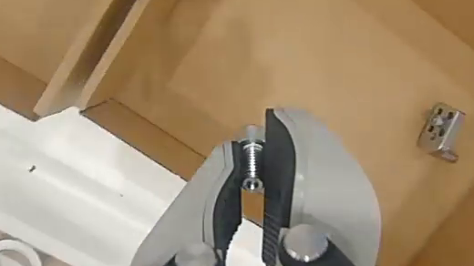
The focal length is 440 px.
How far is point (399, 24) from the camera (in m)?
0.351
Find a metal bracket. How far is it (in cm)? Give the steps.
Location: (443, 133)
Endpoints: (435, 155), (453, 109)
Size in the image = √((453 - 435)² + (155 - 109)²) = 49 px
True size ≈ 4.1 cm
Distance from the camera = focal length × true size / size in the image = 440 × 4.1 / 49 = 36.8 cm
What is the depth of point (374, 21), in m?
0.349
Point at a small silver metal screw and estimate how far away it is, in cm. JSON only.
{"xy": [252, 160], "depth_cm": 12.5}
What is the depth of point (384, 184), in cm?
37.9
